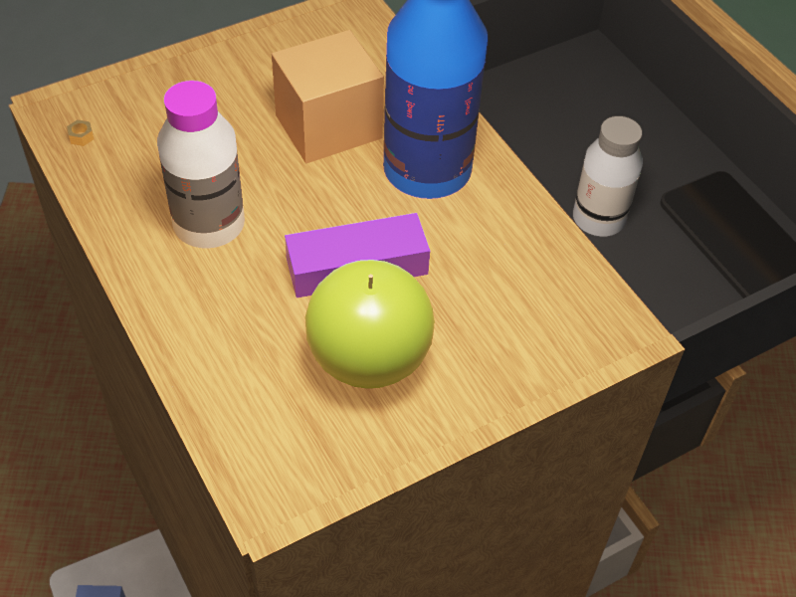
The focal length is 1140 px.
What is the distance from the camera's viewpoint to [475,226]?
759 mm

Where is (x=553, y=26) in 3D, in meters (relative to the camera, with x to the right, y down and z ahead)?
(0.139, -0.244, 1.024)

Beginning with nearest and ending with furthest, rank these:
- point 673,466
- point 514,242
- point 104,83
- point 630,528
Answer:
point 514,242 → point 104,83 → point 630,528 → point 673,466

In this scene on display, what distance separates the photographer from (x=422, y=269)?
72.6cm

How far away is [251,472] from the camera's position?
642 mm

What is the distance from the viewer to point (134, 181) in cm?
77.4

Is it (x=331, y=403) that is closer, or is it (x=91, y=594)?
(x=331, y=403)

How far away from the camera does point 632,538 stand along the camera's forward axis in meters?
1.040

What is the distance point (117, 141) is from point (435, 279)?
248mm

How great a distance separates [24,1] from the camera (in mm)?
3031

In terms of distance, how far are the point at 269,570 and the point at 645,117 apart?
0.553 m

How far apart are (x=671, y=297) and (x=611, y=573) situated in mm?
330

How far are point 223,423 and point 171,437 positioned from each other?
55mm

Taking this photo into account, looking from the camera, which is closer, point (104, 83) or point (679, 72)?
point (104, 83)

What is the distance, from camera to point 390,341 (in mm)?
630

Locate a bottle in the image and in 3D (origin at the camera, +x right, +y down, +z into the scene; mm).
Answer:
[200, 167], at (-118, -78, 681)

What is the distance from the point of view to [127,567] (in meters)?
1.109

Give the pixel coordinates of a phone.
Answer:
(732, 232)

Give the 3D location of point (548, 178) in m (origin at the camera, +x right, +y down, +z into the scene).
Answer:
(0.124, -0.099, 0.942)
